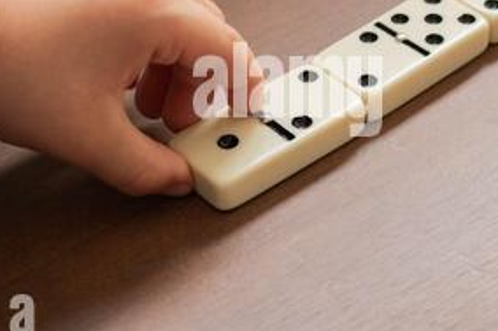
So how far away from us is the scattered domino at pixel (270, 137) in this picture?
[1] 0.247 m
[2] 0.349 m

2

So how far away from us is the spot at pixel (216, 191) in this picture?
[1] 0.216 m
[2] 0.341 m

2

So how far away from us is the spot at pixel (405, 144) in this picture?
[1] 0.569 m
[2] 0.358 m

2

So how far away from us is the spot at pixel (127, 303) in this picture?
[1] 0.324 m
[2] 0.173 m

1

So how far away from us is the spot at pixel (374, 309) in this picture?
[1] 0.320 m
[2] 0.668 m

1

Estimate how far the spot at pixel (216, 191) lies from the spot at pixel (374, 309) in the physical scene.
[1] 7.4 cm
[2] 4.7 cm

2

